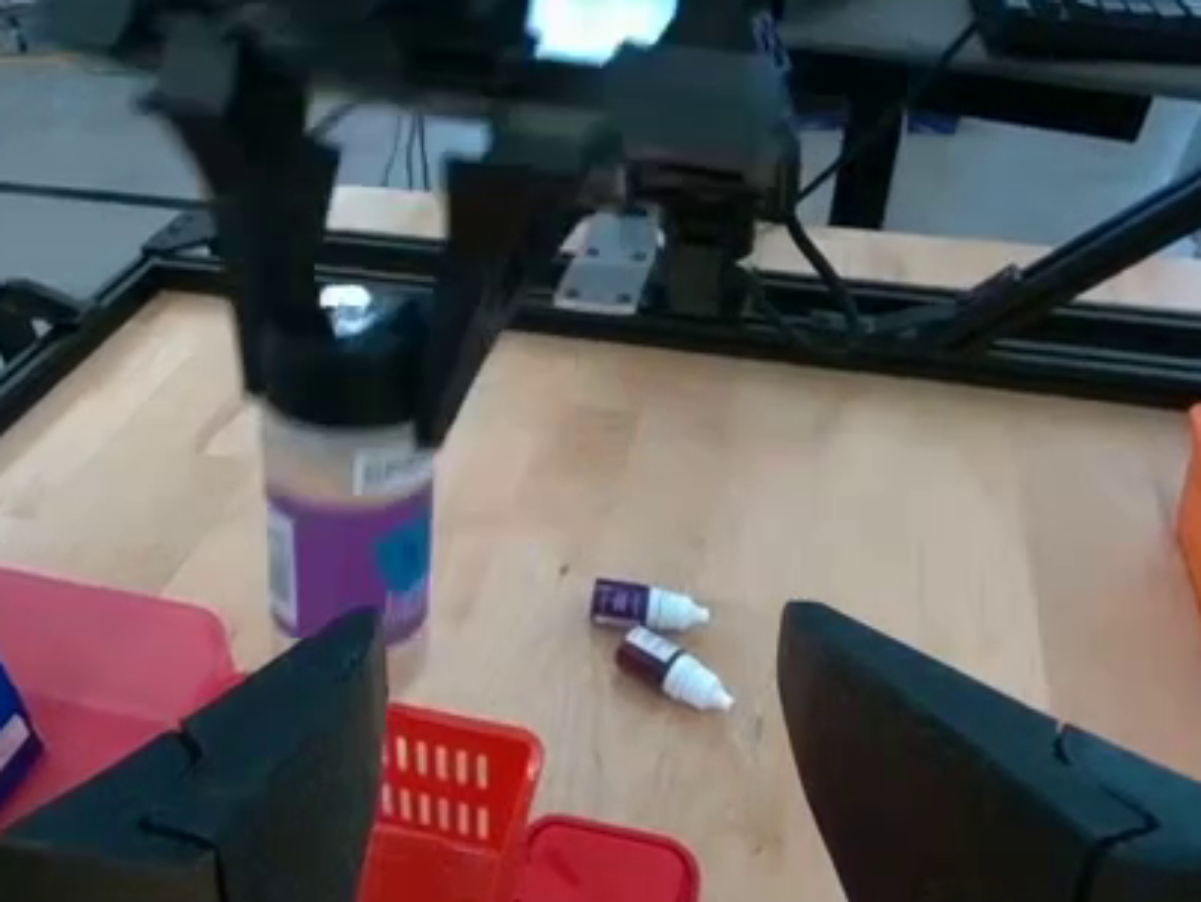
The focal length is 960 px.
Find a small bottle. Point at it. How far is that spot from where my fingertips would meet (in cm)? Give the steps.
Where the fingertips would meet: pixel (576, 637), depth ≈ 11.0 cm
Small bottle: pixel (653, 657), depth ≈ 37.9 cm
Ahead = object depth - fingertip depth = 37.9 - 11.0 = 26.9 cm
Right of the fingertips ≈ 5.5 cm
Down from the fingertips ≈ 5.5 cm
Straight-line distance = √(ahead² + right² + down²) = √(26.9² + 5.5² + 5.5²) = 28.0 cm
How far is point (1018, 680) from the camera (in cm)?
38.0
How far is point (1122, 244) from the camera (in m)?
0.467
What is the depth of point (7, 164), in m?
3.055
